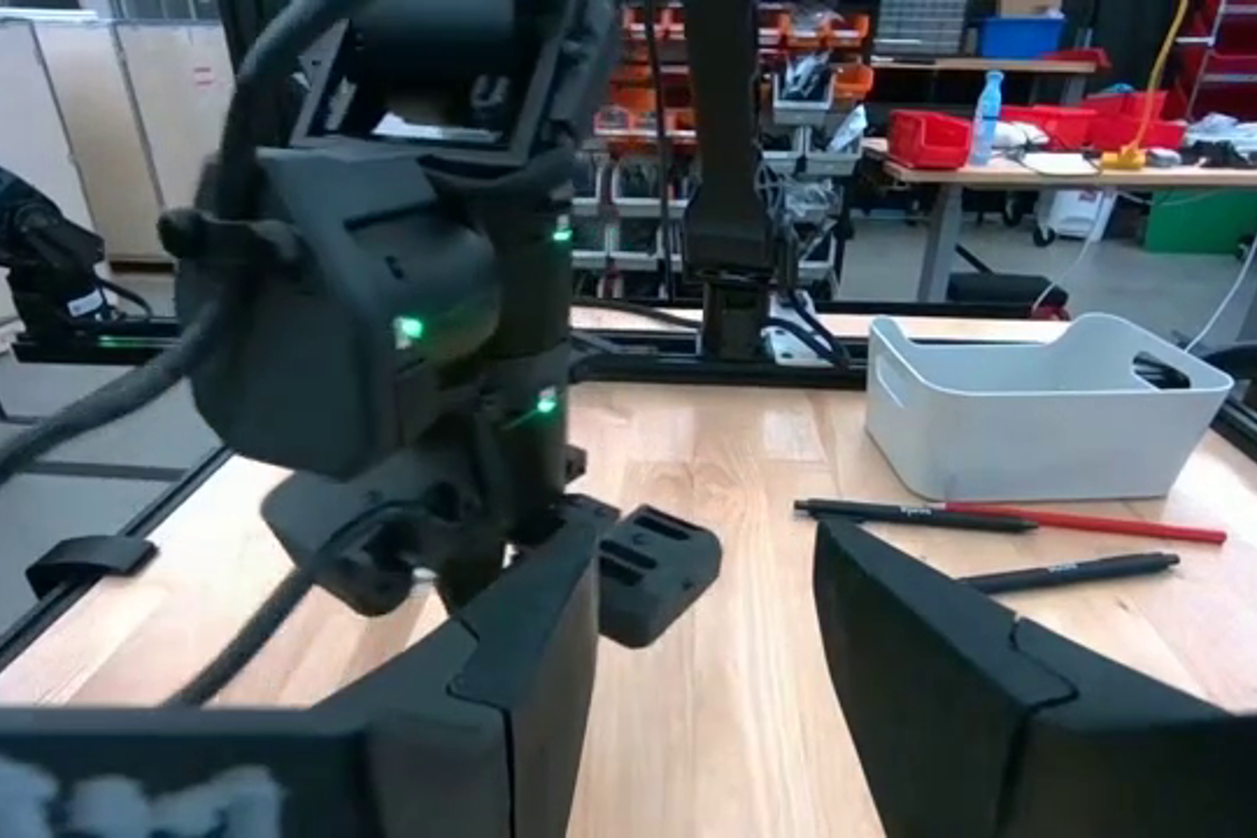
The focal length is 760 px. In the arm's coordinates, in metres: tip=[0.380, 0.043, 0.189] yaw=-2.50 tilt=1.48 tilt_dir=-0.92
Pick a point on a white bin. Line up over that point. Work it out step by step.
White bin: pixel (1030, 420)
Going straight down, the gripper lands: below the image
Gap right in the image ~ 0.223 m
Gap up in the image ~ 0.314 m
Image right, in the arm's axes = (cos(yaw), sin(yaw)) = (cos(-2.50), sin(-2.50)) = (-0.801, -0.598)
Image up, in the arm's axes = (-sin(yaw), cos(yaw)) = (0.598, -0.801)
Move = gap right * image right + gap up * image up = 0.223 * (-0.801, -0.598) + 0.314 * (0.598, -0.801) = (0.009, -0.385) m
Target = tip + move = (0.380, 0.043) + (0.009, -0.385) = (0.389, -0.342) m
Distance to move = sqrt(0.009**2 + (-0.385)**2) = 0.385 m
Lined up to begin with (within 0.02 m)? 0.385 >= 0.02, so no
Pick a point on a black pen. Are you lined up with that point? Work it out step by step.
Black pen: pixel (878, 513)
Going straight down, the gripper lands: below the image
Gap right in the image ~ 0.137 m
Gap up in the image ~ 0.302 m
Image right, in the arm's axes = (cos(yaw), sin(yaw)) = (cos(-2.50), sin(-2.50)) = (-0.801, -0.598)
Image up, in the arm's axes = (-sin(yaw), cos(yaw)) = (0.598, -0.801)
Move = gap right * image right + gap up * image up = 0.137 * (-0.801, -0.598) + 0.302 * (0.598, -0.801) = (0.071, -0.324) m
Target = tip + move = (0.380, 0.043) + (0.071, -0.324) = (0.451, -0.281) m
Distance to move = sqrt(0.071**2 + (-0.324)**2) = 0.332 m
Lined up (within 0.02 m)? 0.332 >= 0.02, so no
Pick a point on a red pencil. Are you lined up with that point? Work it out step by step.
Red pencil: pixel (1050, 520)
Going straight down, the gripper lands: below the image
Gap right in the image ~ 0.241 m
Gap up in the image ~ 0.296 m
Image right, in the arm's axes = (cos(yaw), sin(yaw)) = (cos(-2.50), sin(-2.50)) = (-0.801, -0.598)
Image up, in the arm's axes = (-sin(yaw), cos(yaw)) = (0.598, -0.801)
Move = gap right * image right + gap up * image up = 0.241 * (-0.801, -0.598) + 0.296 * (0.598, -0.801) = (-0.016, -0.381) m
Target = tip + move = (0.380, 0.043) + (-0.016, -0.381) = (0.364, -0.338) m
Distance to move = sqrt((-0.016)**2 + (-0.381)**2) = 0.381 m
Lined up (within 0.02 m)? 0.381 >= 0.02, so no
